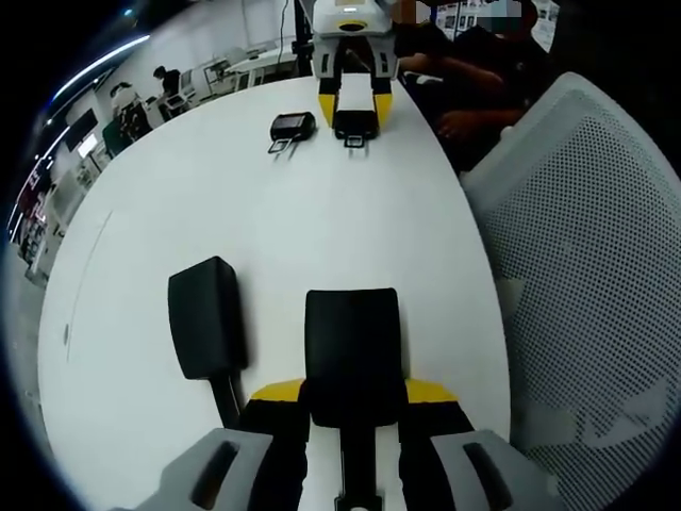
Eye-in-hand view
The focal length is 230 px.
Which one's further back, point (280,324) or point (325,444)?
point (280,324)
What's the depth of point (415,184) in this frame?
7.6 in
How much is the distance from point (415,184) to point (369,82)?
14.5 in
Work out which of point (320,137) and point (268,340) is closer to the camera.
point (268,340)
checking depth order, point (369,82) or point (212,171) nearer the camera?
point (212,171)
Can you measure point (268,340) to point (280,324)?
0.5 in
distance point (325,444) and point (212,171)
11.8 in
